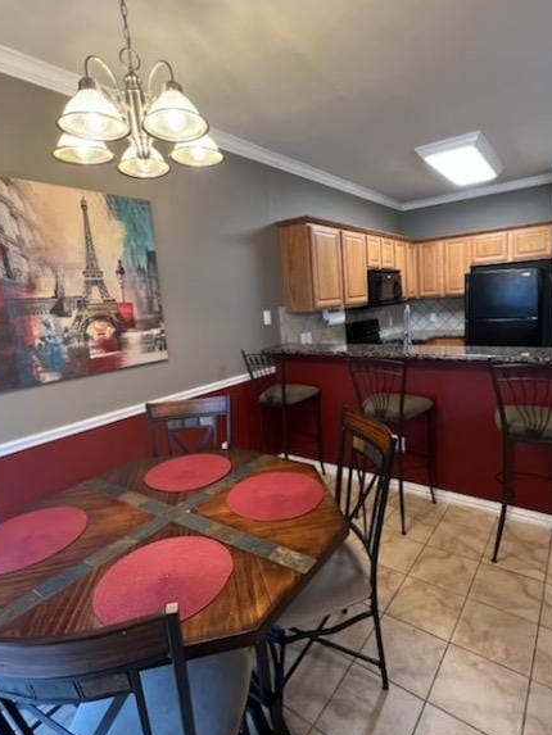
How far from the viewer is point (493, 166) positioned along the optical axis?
3.73 m

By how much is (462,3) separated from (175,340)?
230cm

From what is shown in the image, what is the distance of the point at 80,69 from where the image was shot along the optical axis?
213 cm

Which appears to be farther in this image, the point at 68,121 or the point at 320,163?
the point at 320,163

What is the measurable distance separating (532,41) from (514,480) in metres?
2.40

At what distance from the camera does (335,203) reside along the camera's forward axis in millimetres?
4405

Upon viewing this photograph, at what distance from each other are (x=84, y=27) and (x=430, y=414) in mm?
2774

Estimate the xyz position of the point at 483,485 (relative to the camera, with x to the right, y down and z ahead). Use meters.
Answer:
(1.35, 0.76, 2.64)

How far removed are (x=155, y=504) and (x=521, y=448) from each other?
212 centimetres

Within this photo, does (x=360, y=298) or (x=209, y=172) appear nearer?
(x=209, y=172)

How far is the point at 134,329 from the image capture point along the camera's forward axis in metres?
2.53

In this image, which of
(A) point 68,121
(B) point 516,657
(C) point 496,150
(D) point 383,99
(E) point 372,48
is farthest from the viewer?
(C) point 496,150

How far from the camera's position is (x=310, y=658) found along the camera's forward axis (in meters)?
1.72

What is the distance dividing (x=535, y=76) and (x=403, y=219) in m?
3.36

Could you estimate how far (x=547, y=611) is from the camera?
1.82m

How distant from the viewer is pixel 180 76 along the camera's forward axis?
87.2 inches

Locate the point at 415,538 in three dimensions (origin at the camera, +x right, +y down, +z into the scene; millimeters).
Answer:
(827, 1005, 2429)

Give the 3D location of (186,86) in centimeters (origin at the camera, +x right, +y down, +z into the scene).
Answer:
(-50, -159, 232)

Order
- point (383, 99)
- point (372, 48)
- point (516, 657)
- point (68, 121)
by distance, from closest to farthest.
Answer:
point (68, 121) < point (516, 657) < point (372, 48) < point (383, 99)

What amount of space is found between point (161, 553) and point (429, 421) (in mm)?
2074

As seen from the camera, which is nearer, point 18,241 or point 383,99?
point 18,241

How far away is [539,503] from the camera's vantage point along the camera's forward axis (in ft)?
7.98

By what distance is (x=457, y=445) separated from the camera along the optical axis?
8.81 feet
